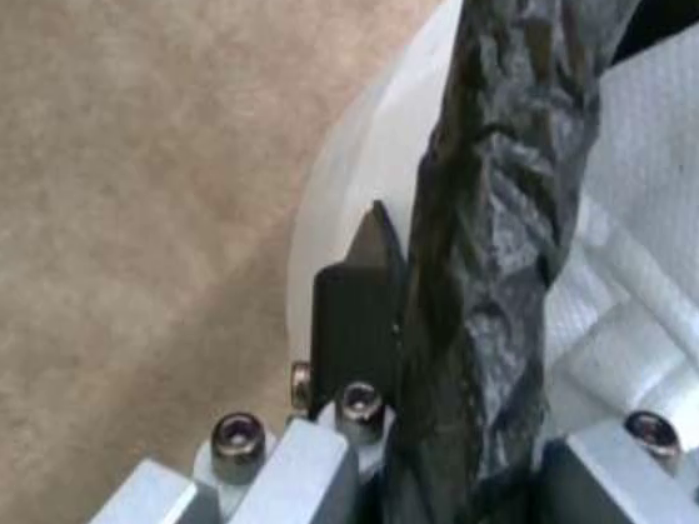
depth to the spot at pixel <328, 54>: 51.3 cm
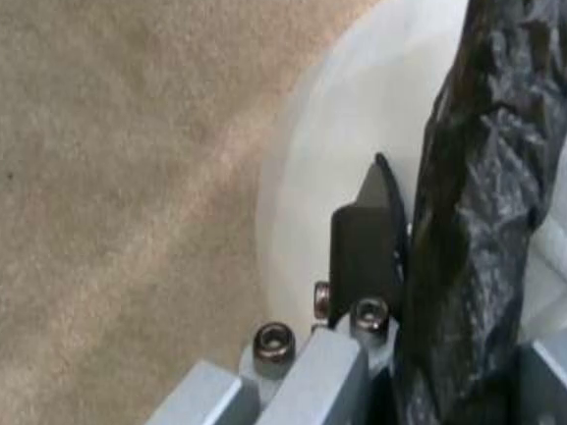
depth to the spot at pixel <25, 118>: 39.1 cm
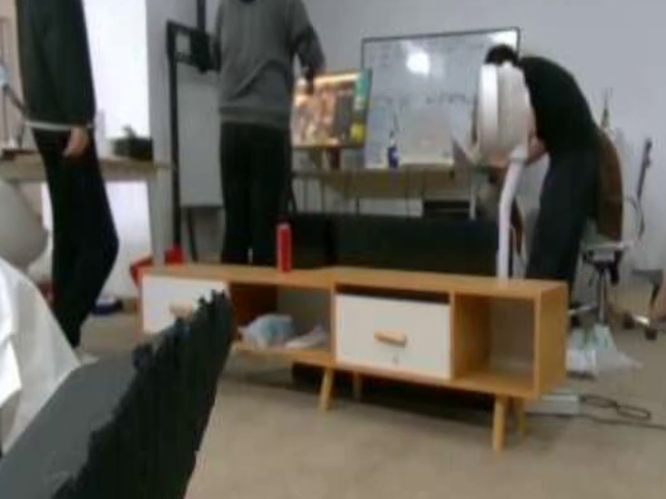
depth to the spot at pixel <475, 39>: 467.1 cm
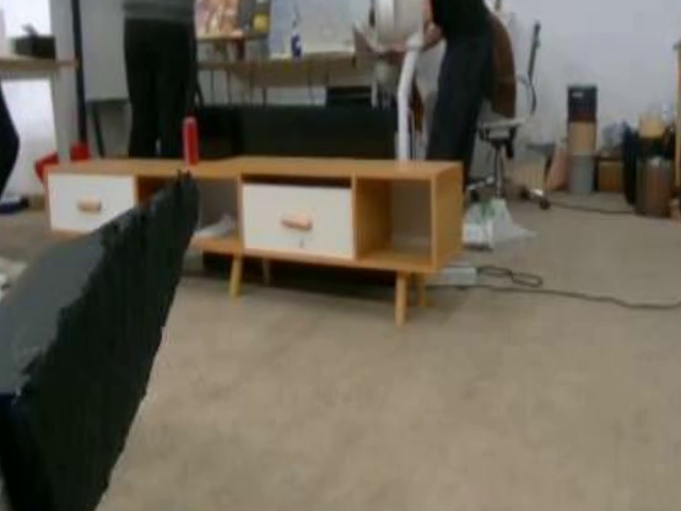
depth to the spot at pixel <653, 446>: 124.3 cm
